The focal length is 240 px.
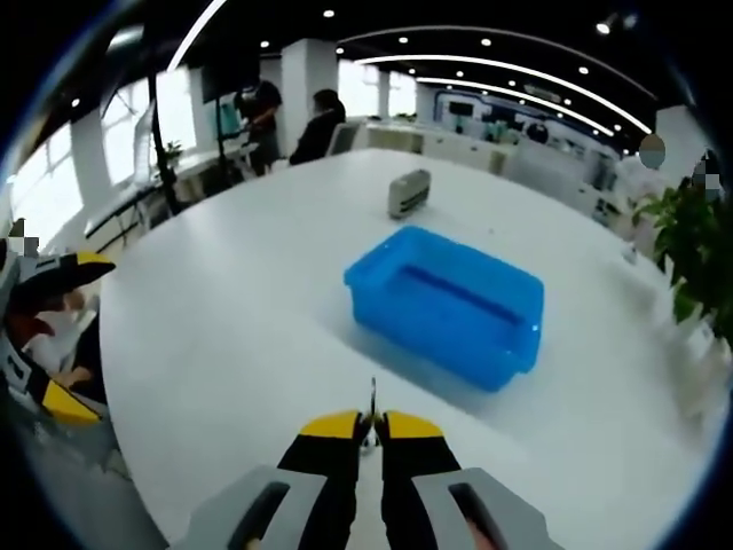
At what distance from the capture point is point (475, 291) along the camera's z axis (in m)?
0.257

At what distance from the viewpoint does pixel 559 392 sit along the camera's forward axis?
0.548 feet

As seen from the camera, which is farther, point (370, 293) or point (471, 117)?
point (471, 117)

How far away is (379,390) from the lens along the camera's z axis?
0.183m

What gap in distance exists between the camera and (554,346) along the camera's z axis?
0.208 m

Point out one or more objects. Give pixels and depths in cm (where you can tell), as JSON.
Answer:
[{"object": "container", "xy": [447, 300], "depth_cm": 25.7}, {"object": "tweezers", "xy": [372, 401]}]

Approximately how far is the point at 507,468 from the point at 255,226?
0.480 metres

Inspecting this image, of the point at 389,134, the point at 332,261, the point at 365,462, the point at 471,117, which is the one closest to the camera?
the point at 365,462

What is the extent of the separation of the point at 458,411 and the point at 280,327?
0.181 metres

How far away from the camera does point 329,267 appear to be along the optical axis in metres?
0.300

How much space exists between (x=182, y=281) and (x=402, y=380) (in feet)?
1.068

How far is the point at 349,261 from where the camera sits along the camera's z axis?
30.9 cm

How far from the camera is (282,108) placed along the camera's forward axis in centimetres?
289.8

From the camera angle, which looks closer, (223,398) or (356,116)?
(223,398)

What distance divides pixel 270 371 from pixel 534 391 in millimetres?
239

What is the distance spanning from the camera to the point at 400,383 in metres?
0.188

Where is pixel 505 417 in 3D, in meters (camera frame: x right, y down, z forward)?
(0.112, 0.103, 0.158)

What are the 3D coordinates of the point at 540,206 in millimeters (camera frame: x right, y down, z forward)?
(498, -251, 551)
